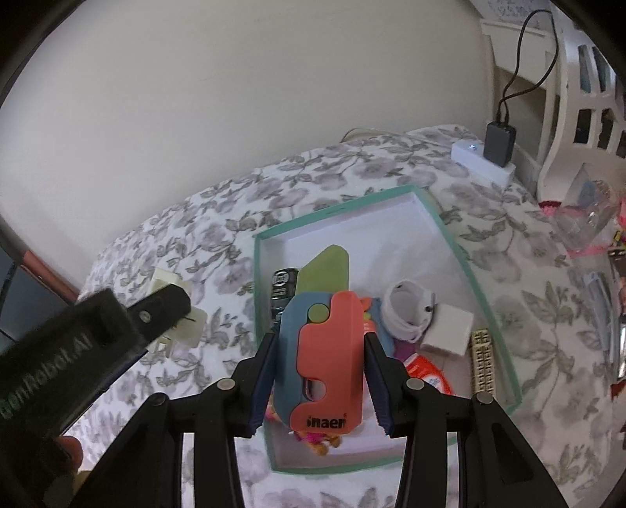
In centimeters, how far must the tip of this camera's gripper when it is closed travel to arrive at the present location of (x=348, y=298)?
3.1

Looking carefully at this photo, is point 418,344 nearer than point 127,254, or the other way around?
point 418,344

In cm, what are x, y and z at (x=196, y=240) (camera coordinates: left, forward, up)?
(23.6, 42.5, 6.9)

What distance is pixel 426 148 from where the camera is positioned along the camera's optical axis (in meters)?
0.38

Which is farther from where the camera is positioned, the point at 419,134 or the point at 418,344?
the point at 419,134

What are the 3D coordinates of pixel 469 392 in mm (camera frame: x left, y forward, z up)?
(-142, 172, -109)

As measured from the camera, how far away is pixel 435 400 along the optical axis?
2.49 inches

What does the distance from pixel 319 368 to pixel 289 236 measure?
0.26 m

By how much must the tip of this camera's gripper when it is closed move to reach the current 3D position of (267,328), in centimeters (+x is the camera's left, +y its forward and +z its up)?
(5.7, 13.4, -2.3)

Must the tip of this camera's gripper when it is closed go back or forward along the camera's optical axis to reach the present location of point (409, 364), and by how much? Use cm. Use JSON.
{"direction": "forward", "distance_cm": 4.9}

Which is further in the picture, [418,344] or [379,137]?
[379,137]

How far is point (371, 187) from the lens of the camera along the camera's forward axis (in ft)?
1.17

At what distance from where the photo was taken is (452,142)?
371mm

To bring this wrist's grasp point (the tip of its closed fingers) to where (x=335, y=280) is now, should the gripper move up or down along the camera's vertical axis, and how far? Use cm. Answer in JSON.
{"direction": "up", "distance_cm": 3.4}

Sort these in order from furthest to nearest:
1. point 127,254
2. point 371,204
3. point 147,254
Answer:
point 127,254 → point 147,254 → point 371,204

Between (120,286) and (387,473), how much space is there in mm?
651

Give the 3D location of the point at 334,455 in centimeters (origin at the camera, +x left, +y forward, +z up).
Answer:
(-1.6, 18.0, -16.9)

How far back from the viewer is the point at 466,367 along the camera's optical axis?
0.19 m

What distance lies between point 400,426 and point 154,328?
0.329 ft

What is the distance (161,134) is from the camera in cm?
41.5

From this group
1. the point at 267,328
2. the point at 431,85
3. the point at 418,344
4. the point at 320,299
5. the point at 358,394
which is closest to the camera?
the point at 358,394

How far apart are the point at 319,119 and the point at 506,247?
0.43 meters

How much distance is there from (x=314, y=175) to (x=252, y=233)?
6.19 inches

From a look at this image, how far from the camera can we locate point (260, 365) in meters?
0.09

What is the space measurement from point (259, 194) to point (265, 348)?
39.2 cm

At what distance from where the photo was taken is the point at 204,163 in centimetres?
50.3

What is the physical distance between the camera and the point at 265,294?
290mm
